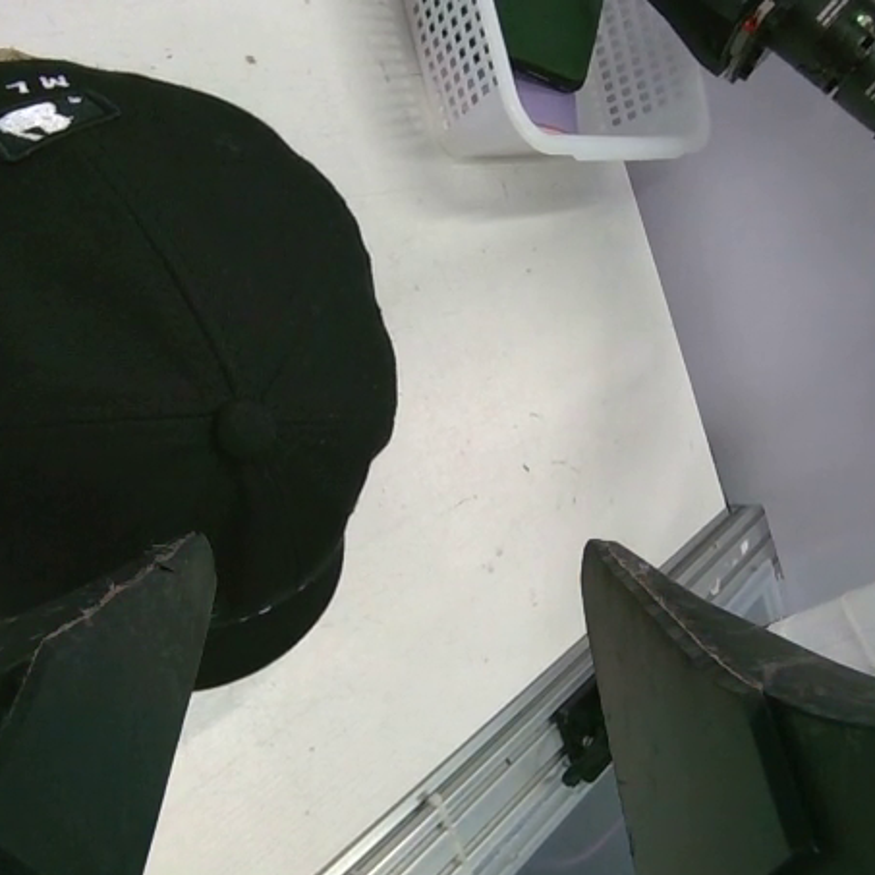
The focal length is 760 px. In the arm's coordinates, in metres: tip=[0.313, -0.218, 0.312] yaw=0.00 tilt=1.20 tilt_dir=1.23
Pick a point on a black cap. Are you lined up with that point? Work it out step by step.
Black cap: pixel (103, 342)
Spot straight below the gripper: (19, 587)
Error right in the image ≈ -0.040 m (as if seen from straight overhead; perspective puts the point's pixel right of the landing spot)
Error up in the image ≈ 0.051 m
Image right, in the arm's axes = (cos(yaw), sin(yaw)) = (cos(0.00), sin(0.00)) = (1.000, 0.000)
Image up, in the arm's axes = (-sin(yaw), cos(yaw)) = (0.000, 1.000)
Move = error right * image right + error up * image up = -0.040 * (1.000, 0.000) + 0.051 * (0.000, 1.000) = (-0.040, 0.051) m
Target = tip + move = (0.313, -0.218) + (-0.040, 0.051) = (0.273, -0.167) m
Distance to move = sqrt((-0.040)^2 + 0.051^2) = 0.065 m
Lined up (within 0.02 m)? 0.065 >= 0.02, so no
